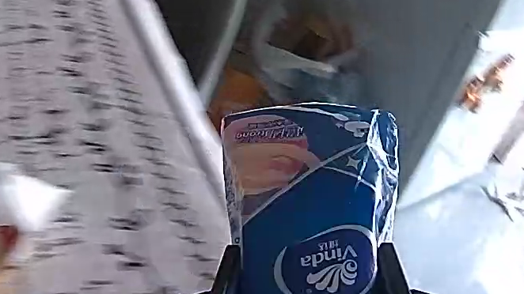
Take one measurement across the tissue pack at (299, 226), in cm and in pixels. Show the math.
Physical span ≈ 3.8 cm
Endpoints: (231, 230), (392, 221)
Span in the image = √((392 − 231)² + (230 − 221)²) = 161 px
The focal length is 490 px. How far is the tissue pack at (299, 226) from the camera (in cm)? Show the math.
Depth = focal length × physical span ÷ span in the image = 490 × 3.8 ÷ 161 = 11.6 cm
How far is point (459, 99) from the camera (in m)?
1.100
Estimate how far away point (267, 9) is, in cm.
118.7
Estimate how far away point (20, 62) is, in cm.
31.1
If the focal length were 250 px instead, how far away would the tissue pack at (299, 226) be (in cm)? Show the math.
Depth = focal length × physical span ÷ span in the image = 250 × 3.8 ÷ 161 = 5.9 cm
